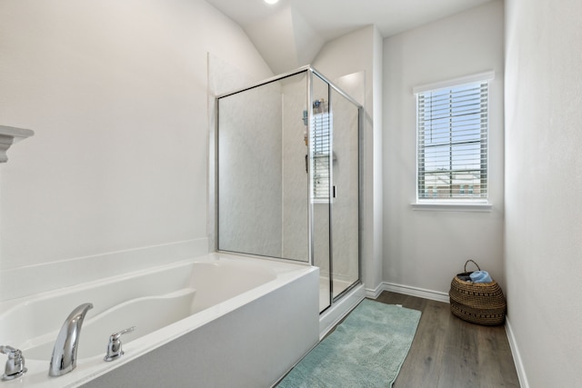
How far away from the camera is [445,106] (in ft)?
8.82

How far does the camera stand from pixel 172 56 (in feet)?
6.68

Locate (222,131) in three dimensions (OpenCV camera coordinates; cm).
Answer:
(-60, -55, 243)

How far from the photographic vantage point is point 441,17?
2643 mm

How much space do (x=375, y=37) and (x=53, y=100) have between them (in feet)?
8.78

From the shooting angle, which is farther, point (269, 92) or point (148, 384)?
point (269, 92)

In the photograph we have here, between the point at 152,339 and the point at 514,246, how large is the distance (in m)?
2.12

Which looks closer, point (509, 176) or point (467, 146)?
point (509, 176)

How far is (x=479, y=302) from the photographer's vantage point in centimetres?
214

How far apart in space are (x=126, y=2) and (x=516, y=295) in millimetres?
3076

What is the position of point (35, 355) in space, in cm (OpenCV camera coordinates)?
(-114, 72, 123)

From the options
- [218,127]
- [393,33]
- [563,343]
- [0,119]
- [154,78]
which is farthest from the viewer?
[393,33]

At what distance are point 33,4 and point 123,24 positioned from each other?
443 millimetres

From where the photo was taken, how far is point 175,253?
6.70ft

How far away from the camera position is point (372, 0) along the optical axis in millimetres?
2393

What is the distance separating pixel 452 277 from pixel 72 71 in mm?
3289

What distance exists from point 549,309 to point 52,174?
7.60ft

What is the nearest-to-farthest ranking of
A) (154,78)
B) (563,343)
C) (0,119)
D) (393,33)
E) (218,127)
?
(563,343), (0,119), (154,78), (218,127), (393,33)

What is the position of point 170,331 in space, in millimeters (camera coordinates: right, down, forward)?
(-455, 518, 1043)

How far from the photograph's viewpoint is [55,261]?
1.47 meters

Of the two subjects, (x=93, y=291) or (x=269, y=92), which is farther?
(x=269, y=92)

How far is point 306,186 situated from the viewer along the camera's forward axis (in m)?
2.25

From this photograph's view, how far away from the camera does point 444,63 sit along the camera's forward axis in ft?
8.71
